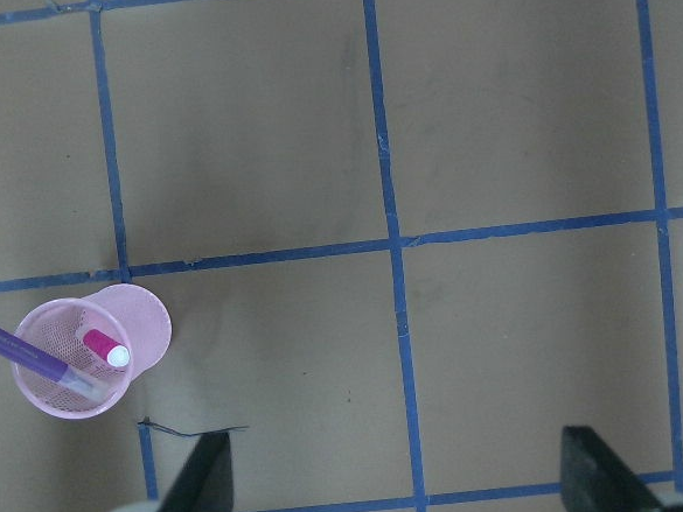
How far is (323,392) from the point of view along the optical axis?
49.7cm

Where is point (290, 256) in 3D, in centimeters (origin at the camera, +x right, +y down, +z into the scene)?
(-4.6, 0.0, 48.9)

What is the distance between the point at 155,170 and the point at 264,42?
5.89 inches

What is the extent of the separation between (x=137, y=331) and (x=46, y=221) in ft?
0.52

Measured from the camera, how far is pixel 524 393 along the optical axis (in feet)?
1.61

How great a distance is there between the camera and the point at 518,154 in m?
0.47

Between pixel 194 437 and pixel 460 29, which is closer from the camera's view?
pixel 460 29

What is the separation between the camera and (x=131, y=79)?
0.48m

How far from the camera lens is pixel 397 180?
1.578 ft

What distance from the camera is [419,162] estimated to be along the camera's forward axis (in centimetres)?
47.9

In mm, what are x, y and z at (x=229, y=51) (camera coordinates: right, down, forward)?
(-99, -181, 479)

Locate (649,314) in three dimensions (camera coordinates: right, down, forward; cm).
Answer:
(27.5, 5.2, 48.0)

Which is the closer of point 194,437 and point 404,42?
point 404,42

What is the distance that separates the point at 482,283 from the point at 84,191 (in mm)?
367

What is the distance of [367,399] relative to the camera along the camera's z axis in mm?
496

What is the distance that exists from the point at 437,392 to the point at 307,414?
0.392ft

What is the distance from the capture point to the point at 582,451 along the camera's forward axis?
0.13 m

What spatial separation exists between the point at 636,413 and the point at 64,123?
0.58m

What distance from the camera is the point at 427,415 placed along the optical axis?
19.46 inches

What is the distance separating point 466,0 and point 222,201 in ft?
0.91
